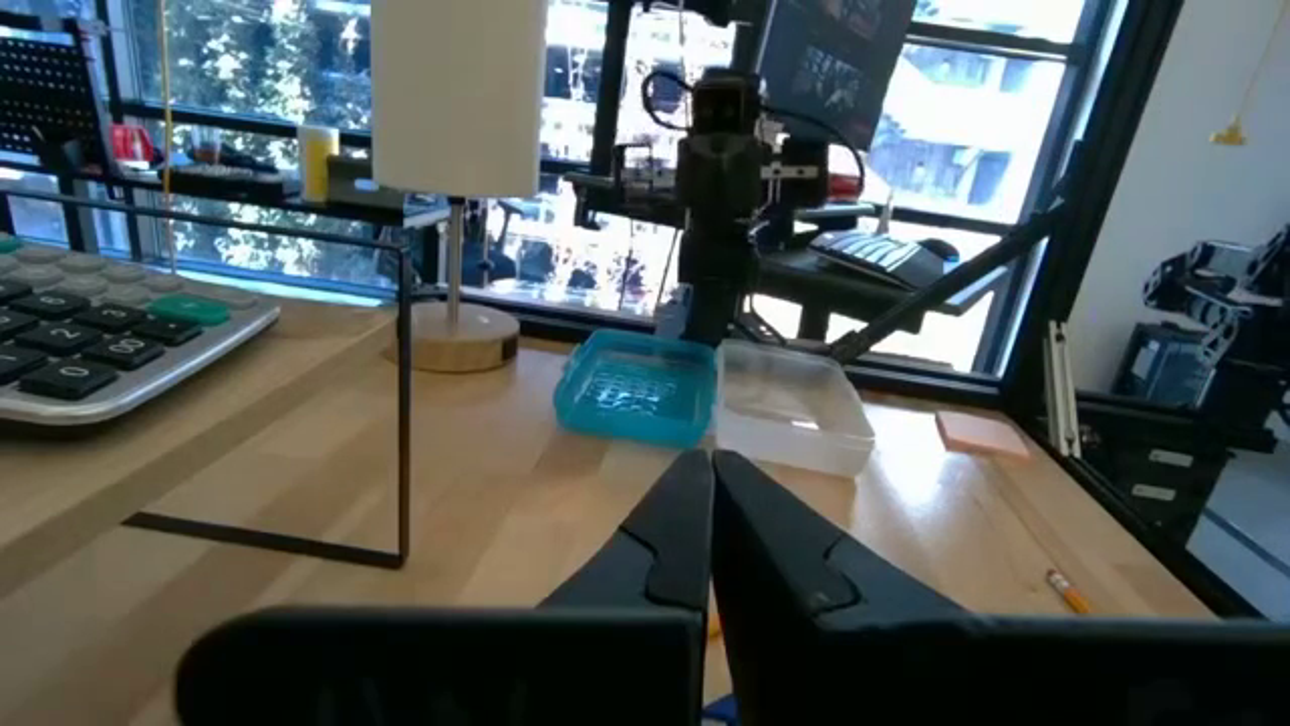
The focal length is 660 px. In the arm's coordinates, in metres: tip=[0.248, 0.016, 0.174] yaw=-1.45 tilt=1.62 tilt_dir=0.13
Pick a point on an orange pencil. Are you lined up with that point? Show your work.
Orange pencil: at (1059, 585)
Spot straight below the gripper: below the picture
Error right in the picture: about 0.285 m
Error up in the picture: about 0.265 m
Picture right, in the arm's axes = (cos(yaw), sin(yaw)) = (cos(-1.45), sin(-1.45)) = (0.121, -0.993)
Picture up, in the arm's axes = (-sin(yaw), cos(yaw)) = (0.993, 0.121)
Move = error right * picture right + error up * picture up = 0.285 * (0.121, -0.993) + 0.265 * (0.993, 0.121) = (0.298, -0.251) m
Goal = tip + move = (0.248, 0.016) + (0.298, -0.251) = (0.546, -0.235) m
Length of the move = sqrt(0.298^2 + (-0.251)^2) = 0.390 m
Lined up (within 0.02 m)? 0.390 >= 0.02, so no
